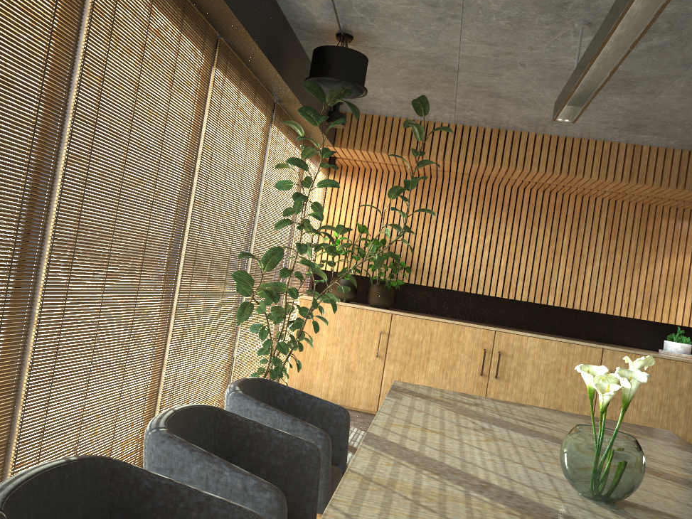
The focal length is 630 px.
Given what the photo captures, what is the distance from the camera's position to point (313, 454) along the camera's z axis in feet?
9.21

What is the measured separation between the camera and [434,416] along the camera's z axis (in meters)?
3.37

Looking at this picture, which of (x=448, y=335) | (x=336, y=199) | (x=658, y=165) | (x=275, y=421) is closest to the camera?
(x=275, y=421)

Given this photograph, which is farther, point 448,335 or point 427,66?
point 448,335

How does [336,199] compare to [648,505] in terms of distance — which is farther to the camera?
[336,199]

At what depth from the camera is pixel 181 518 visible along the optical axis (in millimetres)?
1925

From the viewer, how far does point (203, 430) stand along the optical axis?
2763 mm

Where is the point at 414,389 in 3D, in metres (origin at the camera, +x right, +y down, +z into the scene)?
(0.46, 0.86, 4.17)

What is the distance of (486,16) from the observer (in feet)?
14.1

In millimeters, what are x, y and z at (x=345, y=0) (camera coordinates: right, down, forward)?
(-5, -1808, 4392)

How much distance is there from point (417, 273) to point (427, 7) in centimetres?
439

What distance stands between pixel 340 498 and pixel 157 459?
775mm

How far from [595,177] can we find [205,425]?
18.2 ft

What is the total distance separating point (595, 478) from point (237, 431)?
149 cm

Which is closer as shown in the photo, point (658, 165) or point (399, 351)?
point (658, 165)

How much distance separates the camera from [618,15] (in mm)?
2757

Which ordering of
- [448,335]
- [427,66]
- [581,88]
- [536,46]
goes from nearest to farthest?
[581,88] → [536,46] → [427,66] → [448,335]

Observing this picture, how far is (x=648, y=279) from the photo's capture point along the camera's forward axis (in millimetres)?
7824

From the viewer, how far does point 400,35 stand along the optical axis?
16.0 feet

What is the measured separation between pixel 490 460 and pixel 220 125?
300 centimetres

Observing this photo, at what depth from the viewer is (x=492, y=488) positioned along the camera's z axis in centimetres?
224

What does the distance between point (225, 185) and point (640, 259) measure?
553 cm

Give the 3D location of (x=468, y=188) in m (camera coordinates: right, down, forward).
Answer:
(1.59, -0.92, 8.21)
